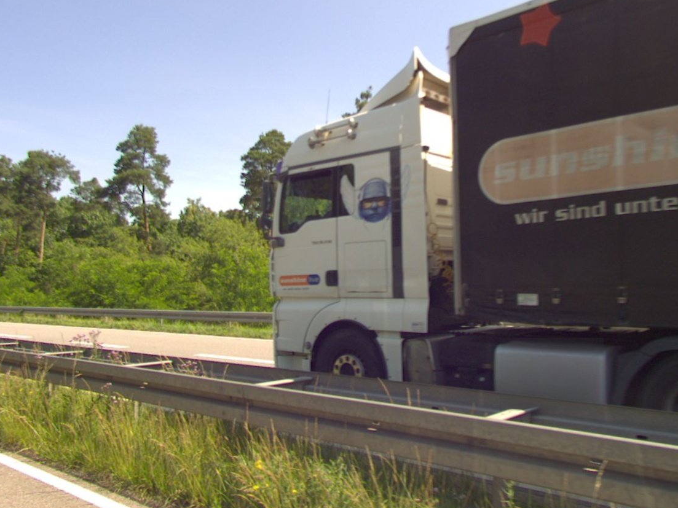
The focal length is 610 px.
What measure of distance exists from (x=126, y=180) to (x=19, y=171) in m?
25.8

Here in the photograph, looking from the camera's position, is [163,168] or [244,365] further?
[163,168]

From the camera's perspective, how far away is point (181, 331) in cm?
2077

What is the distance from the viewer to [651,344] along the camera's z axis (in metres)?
5.43

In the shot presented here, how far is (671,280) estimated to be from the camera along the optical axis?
15.7 ft

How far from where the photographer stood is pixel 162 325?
24200mm

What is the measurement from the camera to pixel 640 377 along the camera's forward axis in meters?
5.15

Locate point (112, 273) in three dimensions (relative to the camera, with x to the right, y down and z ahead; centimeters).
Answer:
(-1094, 94, 2948)

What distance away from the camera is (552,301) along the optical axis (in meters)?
5.48

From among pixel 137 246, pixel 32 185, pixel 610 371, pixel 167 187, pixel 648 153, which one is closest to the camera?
pixel 648 153

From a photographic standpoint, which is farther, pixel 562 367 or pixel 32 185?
pixel 32 185

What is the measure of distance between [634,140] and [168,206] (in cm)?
5575

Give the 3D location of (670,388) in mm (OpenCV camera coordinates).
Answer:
(2894, 1151, 5349)

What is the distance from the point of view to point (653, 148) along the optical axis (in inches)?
193

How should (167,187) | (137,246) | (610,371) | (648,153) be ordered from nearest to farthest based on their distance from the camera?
(648,153), (610,371), (137,246), (167,187)

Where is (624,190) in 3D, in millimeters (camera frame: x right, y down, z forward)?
(2302, -490, 5010)

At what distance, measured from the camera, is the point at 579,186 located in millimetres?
5342

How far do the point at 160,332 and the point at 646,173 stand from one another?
19.0 m

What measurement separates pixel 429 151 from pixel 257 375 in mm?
5705

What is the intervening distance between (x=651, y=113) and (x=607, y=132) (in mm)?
412

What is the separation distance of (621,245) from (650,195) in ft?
3.59

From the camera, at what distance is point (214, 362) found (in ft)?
41.3

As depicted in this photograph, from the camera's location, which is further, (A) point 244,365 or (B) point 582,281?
(A) point 244,365
